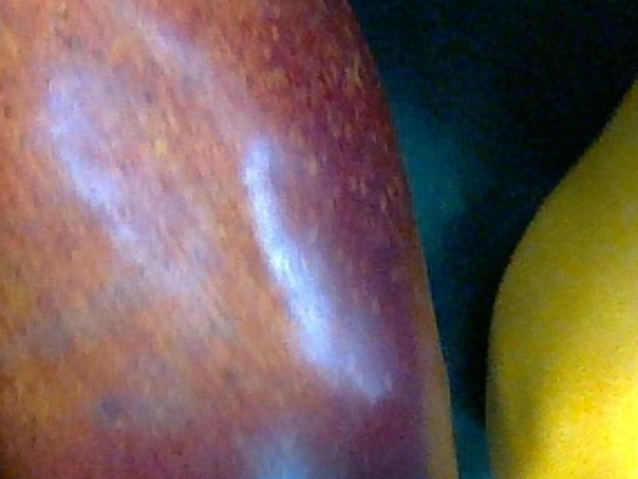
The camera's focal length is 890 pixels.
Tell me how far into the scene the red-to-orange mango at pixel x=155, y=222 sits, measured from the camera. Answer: 9.2 cm
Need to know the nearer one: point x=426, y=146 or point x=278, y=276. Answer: point x=278, y=276
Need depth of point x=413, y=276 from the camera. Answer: 11.2 cm
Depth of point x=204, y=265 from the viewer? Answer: 9.4 cm
